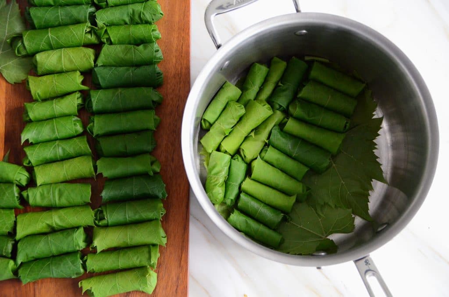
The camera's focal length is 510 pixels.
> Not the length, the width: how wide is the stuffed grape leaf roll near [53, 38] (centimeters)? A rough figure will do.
2
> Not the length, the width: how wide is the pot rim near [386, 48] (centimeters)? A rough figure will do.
24
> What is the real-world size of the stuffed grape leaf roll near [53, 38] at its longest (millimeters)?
94
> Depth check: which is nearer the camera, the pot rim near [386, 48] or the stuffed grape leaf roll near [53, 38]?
pot rim
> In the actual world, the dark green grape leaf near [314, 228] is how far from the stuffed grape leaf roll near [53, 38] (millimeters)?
354
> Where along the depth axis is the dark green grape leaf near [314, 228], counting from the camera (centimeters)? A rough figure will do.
54
